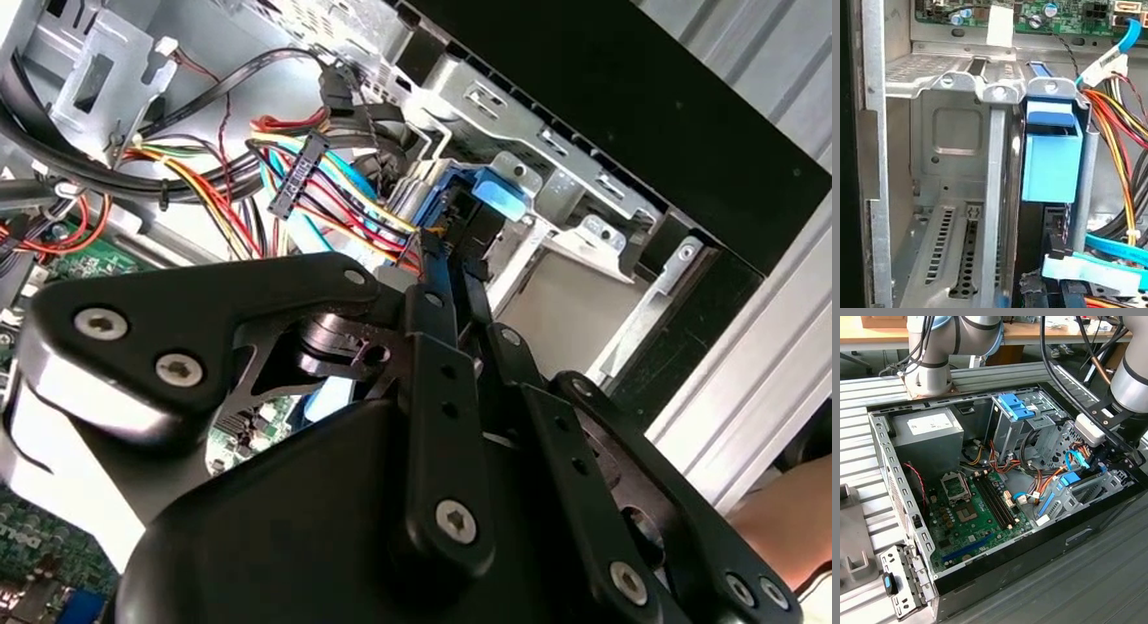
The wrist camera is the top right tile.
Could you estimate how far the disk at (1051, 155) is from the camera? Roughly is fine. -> 15 cm
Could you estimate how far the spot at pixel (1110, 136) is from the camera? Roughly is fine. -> 25 cm
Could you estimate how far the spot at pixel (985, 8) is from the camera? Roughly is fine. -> 26 cm
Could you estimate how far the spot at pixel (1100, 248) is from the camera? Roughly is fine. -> 22 cm
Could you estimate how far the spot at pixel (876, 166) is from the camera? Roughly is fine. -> 14 cm
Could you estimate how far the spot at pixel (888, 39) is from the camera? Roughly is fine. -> 23 cm
